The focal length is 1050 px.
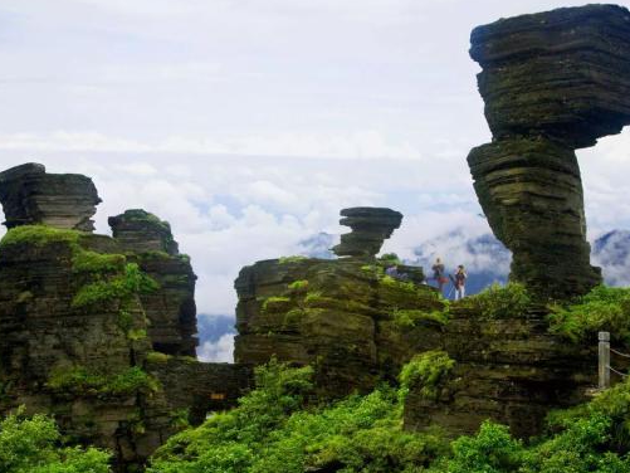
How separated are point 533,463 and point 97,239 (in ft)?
80.9

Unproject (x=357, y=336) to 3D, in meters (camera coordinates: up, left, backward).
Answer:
(-3.63, -1.55, -37.91)

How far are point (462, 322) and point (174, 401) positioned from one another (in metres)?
21.8

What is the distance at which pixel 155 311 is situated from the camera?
181ft

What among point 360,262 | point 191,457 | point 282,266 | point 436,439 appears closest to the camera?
point 436,439

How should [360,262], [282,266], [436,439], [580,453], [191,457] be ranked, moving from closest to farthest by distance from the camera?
[580,453] → [436,439] → [191,457] → [360,262] → [282,266]

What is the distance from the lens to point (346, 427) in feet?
101

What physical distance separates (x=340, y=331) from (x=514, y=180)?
41.4 feet

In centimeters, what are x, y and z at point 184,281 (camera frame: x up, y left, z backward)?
(-241, 705, -5646)

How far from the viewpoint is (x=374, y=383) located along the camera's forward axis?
37.1 meters

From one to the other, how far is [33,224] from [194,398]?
1031 cm

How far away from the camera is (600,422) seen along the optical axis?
22127 mm

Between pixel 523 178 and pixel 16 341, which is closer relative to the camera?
pixel 523 178

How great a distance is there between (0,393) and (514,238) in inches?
921

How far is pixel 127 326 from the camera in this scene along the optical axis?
40.9 m

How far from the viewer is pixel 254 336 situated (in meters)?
46.4

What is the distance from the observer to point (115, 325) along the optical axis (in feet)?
133

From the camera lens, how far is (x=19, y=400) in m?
39.8

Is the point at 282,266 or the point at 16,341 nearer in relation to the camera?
the point at 16,341

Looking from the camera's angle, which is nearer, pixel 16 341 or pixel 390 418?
pixel 390 418

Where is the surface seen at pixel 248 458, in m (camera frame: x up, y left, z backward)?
(-7.03, 2.11, -33.12)

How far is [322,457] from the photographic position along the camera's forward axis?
27.1m

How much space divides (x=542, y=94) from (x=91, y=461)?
16.3 meters
